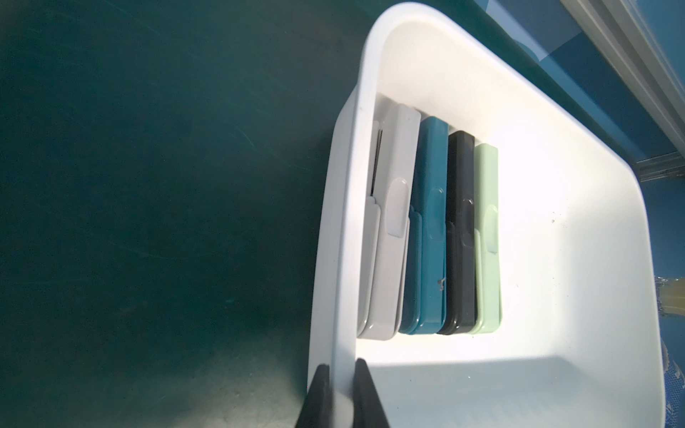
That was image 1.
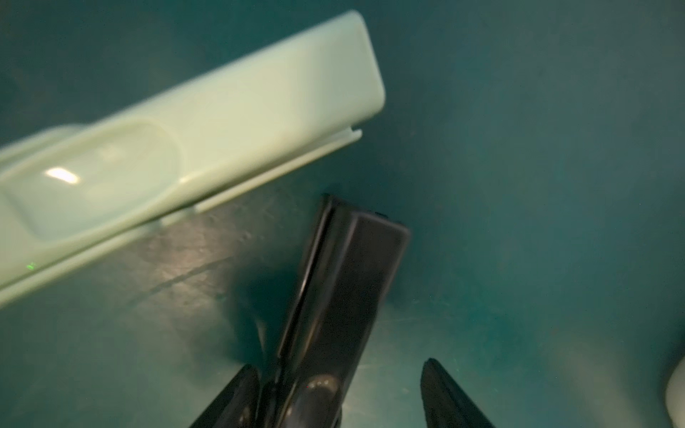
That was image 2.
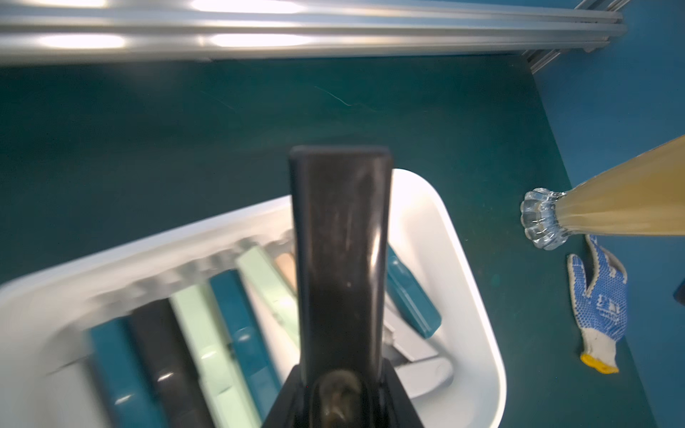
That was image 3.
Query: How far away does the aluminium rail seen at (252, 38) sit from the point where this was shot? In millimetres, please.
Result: about 189 millimeters
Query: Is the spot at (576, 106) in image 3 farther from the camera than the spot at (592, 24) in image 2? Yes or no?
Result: yes
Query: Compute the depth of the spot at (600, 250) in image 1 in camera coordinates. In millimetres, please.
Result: about 255 millimeters
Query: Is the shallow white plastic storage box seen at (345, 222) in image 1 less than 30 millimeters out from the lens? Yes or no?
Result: no
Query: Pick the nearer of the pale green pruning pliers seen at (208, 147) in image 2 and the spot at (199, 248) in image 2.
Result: the pale green pruning pliers seen at (208, 147) in image 2
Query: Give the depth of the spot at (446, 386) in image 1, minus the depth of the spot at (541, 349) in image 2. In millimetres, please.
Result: 43 millimeters
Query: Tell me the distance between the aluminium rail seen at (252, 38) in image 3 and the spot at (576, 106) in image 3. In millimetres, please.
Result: about 502 millimeters
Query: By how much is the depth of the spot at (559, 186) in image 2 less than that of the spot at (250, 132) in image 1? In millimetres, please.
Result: 33 millimeters
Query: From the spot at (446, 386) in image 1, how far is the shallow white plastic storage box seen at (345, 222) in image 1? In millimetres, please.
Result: about 173 millimeters
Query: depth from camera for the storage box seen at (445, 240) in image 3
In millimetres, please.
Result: about 231 millimeters
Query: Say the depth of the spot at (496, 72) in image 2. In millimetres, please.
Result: about 97 millimeters
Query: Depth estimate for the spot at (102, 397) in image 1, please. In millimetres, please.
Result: about 108 millimeters
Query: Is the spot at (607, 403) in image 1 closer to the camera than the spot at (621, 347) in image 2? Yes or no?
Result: no
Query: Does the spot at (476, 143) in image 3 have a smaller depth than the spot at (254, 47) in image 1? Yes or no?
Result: no
